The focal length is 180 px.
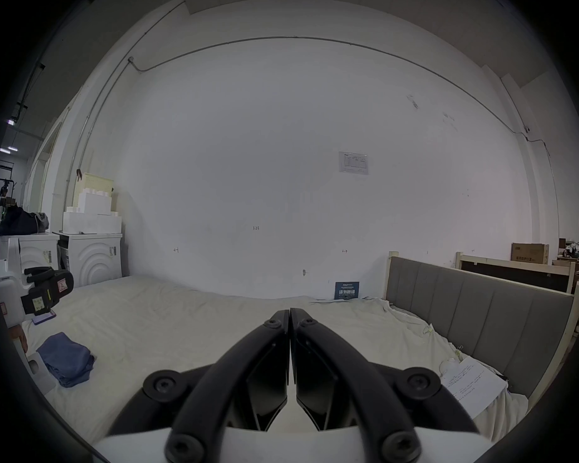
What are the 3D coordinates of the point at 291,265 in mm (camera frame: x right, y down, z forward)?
(13, 231, 1196)

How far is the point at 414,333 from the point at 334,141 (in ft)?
4.260

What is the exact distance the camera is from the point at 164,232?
1216mm

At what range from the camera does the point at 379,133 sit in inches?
47.23

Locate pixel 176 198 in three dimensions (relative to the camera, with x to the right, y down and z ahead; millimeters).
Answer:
(-898, -264, 1219)

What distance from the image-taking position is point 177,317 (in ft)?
2.225

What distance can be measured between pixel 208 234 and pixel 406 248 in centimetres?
149.1

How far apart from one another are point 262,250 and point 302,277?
1.095 feet

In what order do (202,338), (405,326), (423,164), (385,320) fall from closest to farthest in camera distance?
(202,338) → (405,326) → (385,320) → (423,164)

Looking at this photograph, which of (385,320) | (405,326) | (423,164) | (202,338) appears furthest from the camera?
(423,164)

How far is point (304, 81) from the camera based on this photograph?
121.0cm

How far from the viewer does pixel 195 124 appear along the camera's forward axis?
48.17 inches

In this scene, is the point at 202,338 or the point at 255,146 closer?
the point at 202,338

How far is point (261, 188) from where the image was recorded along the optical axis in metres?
1.209

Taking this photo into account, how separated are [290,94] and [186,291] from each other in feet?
5.656

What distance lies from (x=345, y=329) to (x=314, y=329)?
2.555 feet

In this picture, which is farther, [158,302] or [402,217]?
[402,217]

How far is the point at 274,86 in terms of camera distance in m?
1.214

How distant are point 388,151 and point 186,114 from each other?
5.889 feet

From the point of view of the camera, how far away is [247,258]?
120.1 centimetres

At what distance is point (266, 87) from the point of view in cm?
121.5

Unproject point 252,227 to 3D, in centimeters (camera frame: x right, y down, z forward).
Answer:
(-25.4, -2.7, 120.5)

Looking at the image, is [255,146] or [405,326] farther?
[255,146]
